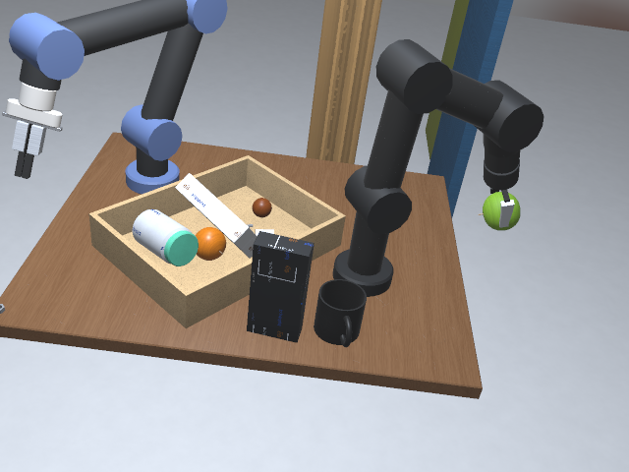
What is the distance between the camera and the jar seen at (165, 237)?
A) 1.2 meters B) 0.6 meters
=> A) 1.2 meters
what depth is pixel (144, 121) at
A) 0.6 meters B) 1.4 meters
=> B) 1.4 meters
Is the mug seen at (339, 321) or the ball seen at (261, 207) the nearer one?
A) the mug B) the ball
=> A) the mug
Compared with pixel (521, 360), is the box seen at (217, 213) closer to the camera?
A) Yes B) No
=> A) Yes
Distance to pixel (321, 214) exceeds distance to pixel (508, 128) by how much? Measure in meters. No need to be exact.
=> 0.3 meters
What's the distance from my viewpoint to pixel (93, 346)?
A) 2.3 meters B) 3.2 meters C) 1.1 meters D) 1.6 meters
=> C) 1.1 meters
